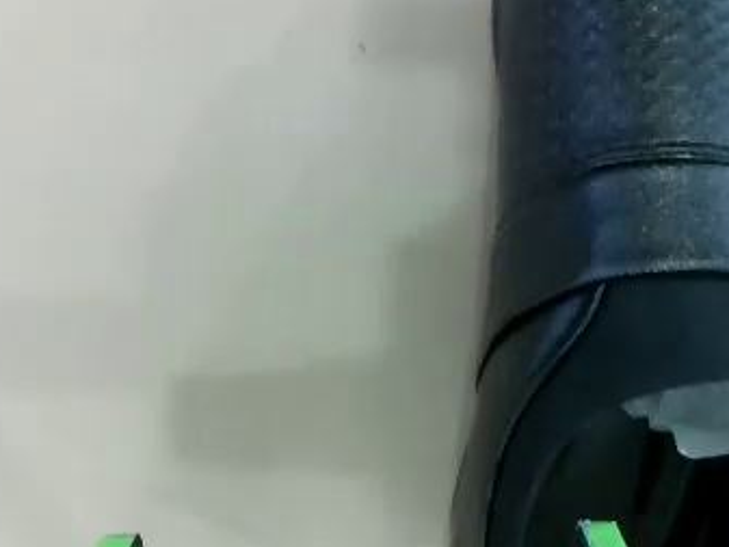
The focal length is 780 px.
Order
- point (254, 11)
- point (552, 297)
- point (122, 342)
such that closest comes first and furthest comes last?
point (552, 297), point (254, 11), point (122, 342)

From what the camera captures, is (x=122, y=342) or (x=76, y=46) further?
(x=122, y=342)

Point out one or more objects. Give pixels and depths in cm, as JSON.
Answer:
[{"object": "textured shoe", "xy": [660, 180], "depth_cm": 13.3}]

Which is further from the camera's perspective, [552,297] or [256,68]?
[256,68]

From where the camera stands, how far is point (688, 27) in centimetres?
14.2

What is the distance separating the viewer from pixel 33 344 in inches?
8.68

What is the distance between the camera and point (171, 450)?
22.9 centimetres

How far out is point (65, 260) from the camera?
0.703 ft

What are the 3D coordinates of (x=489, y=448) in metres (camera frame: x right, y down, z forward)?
(0.024, 0.032, 0.143)

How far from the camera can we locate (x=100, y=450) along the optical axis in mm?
229

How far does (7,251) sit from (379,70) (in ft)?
0.387

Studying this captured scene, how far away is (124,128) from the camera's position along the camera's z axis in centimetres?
20.6

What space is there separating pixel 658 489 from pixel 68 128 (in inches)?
7.31

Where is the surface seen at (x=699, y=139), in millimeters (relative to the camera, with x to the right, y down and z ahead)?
(62, -25, 135)

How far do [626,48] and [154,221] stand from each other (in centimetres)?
13.2

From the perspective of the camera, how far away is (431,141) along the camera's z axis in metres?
0.209

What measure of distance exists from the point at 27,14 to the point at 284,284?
106mm

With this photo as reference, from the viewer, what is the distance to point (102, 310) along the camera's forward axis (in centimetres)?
21.8
